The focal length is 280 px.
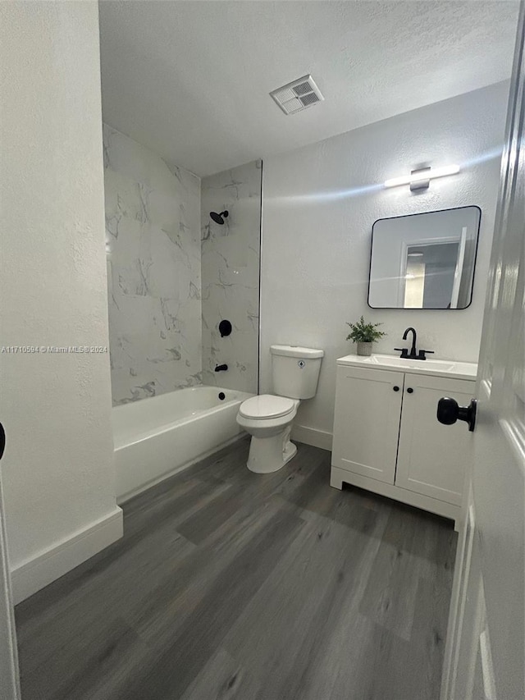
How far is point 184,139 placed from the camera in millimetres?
2250

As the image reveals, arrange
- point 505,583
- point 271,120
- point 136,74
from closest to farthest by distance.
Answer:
1. point 505,583
2. point 136,74
3. point 271,120

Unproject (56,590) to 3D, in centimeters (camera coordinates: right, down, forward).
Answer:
(-85, 99, 116)

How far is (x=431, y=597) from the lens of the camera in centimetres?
117

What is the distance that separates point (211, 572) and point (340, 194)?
251 centimetres

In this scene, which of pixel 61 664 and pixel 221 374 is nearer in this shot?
pixel 61 664

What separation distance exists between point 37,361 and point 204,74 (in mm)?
1805

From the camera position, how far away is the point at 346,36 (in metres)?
1.40

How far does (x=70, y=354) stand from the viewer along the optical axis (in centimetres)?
121

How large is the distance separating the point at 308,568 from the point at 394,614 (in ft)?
1.16

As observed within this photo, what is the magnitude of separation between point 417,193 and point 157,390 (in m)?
2.63

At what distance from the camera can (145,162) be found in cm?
241

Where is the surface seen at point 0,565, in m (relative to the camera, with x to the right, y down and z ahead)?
(-0.42, 0.34, 0.45)

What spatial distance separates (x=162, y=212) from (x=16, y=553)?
8.39 ft

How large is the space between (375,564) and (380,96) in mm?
2605

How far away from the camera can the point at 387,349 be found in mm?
2064

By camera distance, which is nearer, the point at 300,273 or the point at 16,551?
the point at 16,551

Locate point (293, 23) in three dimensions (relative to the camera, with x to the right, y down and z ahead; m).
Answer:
(0.15, -1.56, 1.35)

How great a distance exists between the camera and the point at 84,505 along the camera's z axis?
1306mm

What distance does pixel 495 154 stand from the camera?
5.39 feet

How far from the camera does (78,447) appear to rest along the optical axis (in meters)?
1.26

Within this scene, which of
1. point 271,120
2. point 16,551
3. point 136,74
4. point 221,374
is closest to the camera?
point 16,551

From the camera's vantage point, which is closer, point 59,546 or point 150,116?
point 59,546
